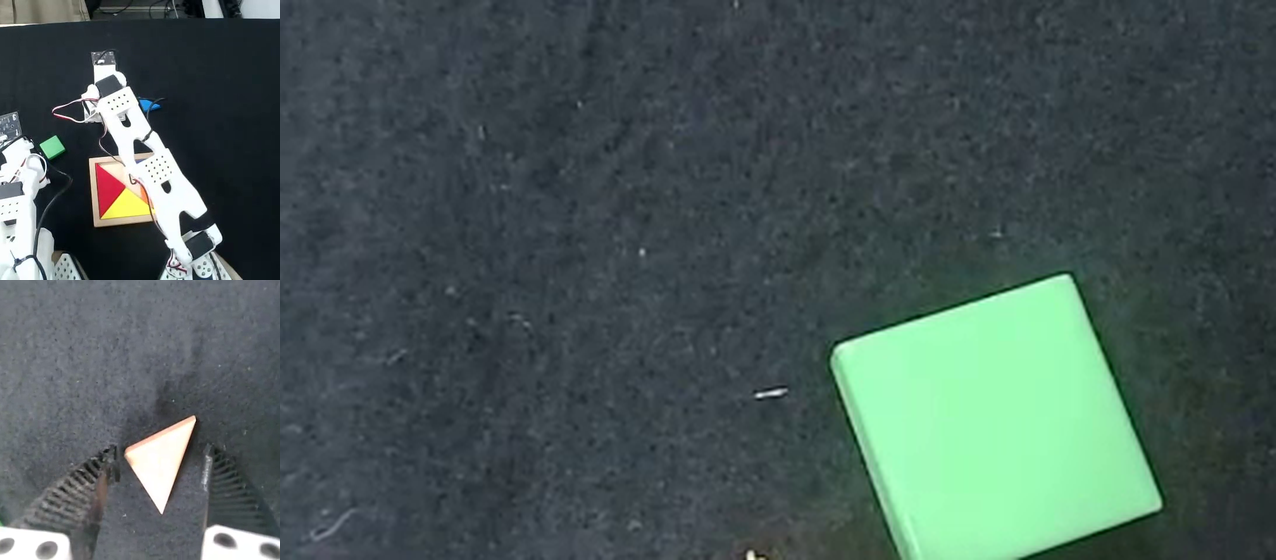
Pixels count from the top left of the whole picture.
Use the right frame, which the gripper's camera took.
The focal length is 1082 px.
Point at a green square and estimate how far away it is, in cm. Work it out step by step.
Position in the image: (995, 432)
Edges: (869, 473), (1117, 387)
Size in pixels = √((1117 - 869)² + (473 - 387)²) = 262 px
Real size ≈ 3.5 cm
Depth = focal length · real size / size in pixels = 1082 · 3.5 / 262 = 14.5 cm
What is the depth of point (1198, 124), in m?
0.16
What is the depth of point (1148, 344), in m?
0.16
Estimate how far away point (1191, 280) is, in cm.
15.9
